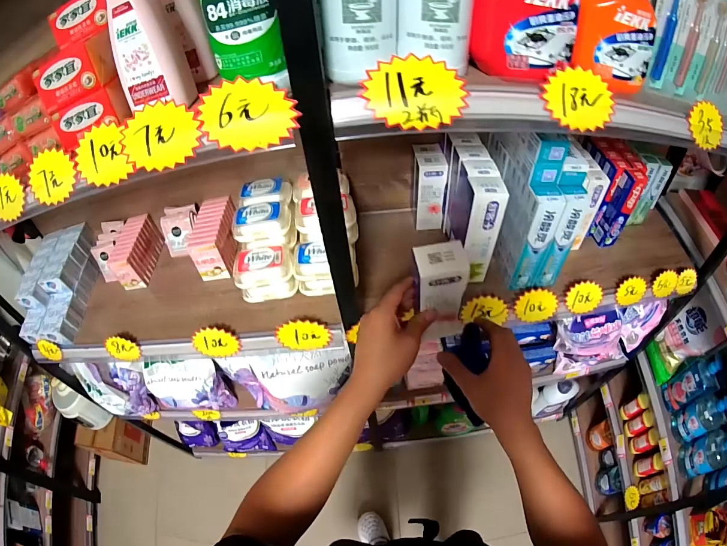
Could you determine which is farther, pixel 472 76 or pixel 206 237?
pixel 206 237

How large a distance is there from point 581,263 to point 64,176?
957 millimetres

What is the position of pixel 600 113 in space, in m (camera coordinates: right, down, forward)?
(0.265, -0.183, 0.322)

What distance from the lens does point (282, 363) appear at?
83.1 centimetres

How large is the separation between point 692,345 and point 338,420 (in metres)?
1.17

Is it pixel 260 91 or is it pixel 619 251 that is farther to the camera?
pixel 619 251

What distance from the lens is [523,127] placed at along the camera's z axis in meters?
0.47

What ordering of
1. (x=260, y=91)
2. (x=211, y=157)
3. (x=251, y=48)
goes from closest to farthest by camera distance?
(x=251, y=48)
(x=260, y=91)
(x=211, y=157)

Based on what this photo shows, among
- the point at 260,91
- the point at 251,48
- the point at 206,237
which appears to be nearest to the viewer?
the point at 251,48

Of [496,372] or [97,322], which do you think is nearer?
[496,372]

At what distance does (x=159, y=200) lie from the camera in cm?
77.1

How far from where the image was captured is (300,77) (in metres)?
0.29

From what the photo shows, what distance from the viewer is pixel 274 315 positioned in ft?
2.25

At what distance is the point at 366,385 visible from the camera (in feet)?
1.29

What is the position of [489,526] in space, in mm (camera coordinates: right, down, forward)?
(549, 1110, 1259)

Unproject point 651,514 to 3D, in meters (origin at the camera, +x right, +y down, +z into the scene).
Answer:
(1.084, 0.897, 0.821)

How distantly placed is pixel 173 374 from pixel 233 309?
395 millimetres

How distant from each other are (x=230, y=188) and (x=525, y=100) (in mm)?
636

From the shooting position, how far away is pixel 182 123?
0.31 meters

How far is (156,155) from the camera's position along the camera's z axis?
329 millimetres

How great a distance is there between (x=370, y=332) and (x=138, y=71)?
1.294 feet

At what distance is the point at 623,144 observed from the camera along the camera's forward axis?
0.66 meters

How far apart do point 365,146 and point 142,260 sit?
56.4cm
